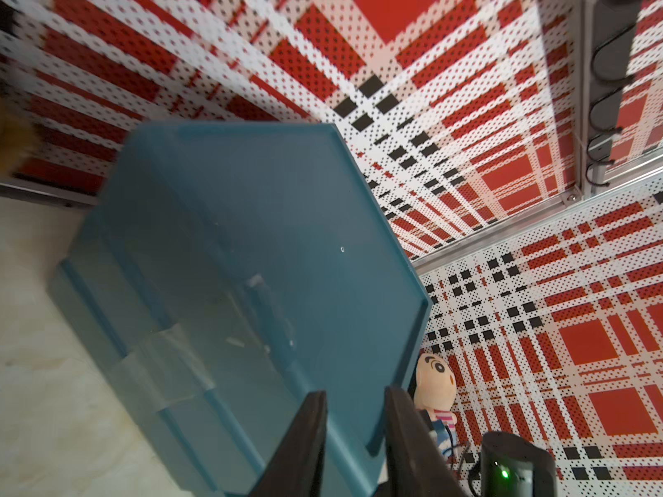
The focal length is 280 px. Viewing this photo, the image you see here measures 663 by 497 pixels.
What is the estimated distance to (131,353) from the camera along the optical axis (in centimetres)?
21.6

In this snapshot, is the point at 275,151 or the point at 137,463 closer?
the point at 275,151

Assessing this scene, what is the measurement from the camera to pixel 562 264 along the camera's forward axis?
552mm

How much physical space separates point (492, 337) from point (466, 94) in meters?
0.53

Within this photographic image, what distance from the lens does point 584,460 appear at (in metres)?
0.49

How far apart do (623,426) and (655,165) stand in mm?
442

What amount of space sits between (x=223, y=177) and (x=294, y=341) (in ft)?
0.29

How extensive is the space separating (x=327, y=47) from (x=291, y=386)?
243 mm

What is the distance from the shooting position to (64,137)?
278 millimetres

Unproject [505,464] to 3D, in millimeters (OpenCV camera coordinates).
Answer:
(179, 207, 274)

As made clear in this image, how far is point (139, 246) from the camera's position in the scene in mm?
164

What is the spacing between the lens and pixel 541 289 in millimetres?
570

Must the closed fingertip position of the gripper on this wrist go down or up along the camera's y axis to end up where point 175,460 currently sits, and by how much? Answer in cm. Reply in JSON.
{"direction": "down", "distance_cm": 11.8}

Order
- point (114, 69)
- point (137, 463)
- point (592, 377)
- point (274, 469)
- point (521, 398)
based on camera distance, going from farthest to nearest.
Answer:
point (521, 398) > point (592, 377) > point (137, 463) > point (114, 69) > point (274, 469)

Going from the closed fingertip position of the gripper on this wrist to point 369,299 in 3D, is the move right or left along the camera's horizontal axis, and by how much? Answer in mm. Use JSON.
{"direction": "right", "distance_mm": 23}

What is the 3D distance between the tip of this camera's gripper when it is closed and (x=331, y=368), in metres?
0.07

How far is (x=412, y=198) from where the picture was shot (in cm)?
48.0

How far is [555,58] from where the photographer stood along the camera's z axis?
0.27m

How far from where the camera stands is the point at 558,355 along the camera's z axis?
1.755 ft

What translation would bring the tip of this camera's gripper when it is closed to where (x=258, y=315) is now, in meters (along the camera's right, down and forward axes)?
(-0.043, -0.019, 0.045)

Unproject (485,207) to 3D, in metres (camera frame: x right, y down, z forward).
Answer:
(0.317, -0.079, 0.548)

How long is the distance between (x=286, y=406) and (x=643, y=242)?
69.3 centimetres

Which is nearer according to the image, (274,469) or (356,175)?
(274,469)

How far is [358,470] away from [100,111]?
0.33m

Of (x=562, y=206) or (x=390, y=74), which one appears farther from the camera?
(x=562, y=206)

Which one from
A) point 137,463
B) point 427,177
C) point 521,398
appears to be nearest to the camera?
point 137,463

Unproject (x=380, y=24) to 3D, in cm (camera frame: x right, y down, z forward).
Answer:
(4.1, -17.1, 22.3)
